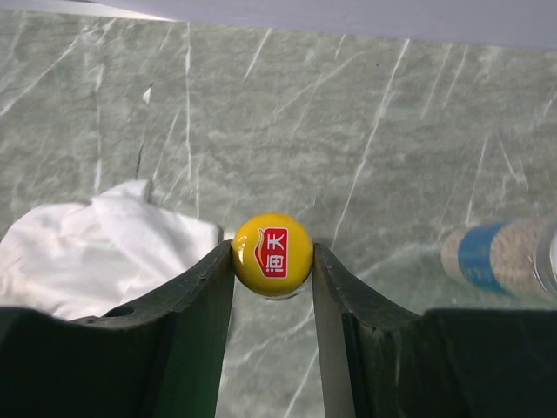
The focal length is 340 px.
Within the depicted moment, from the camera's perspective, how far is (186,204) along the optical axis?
351 mm

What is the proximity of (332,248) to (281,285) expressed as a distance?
0.21 m

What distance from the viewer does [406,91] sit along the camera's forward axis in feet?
1.17

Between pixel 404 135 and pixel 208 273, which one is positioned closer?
pixel 208 273

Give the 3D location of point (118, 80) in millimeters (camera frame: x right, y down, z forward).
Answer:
(-183, -139, 373)

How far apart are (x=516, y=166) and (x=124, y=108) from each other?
415mm

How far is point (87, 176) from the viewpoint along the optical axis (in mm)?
360

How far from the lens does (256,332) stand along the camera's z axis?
33.2 centimetres

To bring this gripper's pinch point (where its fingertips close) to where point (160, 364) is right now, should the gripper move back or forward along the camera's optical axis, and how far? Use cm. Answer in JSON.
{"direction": "back", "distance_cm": 8.7}

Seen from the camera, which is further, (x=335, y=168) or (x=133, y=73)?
(x=133, y=73)

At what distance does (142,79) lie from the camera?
37.1 cm

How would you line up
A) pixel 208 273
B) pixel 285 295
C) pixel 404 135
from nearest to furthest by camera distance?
pixel 208 273
pixel 285 295
pixel 404 135

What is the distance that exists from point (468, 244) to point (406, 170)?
0.10 meters

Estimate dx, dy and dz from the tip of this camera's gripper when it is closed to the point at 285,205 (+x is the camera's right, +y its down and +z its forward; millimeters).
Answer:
(6, -21, 198)

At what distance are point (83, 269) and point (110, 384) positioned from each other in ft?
1.07

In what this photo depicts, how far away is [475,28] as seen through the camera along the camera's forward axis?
35.5cm

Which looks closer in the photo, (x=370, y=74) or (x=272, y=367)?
(x=272, y=367)

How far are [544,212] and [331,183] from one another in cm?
21.4

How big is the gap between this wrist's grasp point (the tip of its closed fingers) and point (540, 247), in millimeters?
158

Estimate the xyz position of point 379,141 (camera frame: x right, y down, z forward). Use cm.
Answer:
(9.8, -6.8, 35.2)

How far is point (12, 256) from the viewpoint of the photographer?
329 millimetres

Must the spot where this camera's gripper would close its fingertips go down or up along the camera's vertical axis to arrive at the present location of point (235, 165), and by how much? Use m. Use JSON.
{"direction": "up", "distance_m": 0.061}

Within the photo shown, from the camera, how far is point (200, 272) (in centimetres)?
10.5

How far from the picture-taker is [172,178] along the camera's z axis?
355 millimetres

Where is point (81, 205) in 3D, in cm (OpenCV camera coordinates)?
(-20.7, -0.1, 34.4)

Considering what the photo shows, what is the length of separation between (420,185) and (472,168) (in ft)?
0.18

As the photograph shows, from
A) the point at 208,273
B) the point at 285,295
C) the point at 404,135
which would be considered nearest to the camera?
the point at 208,273
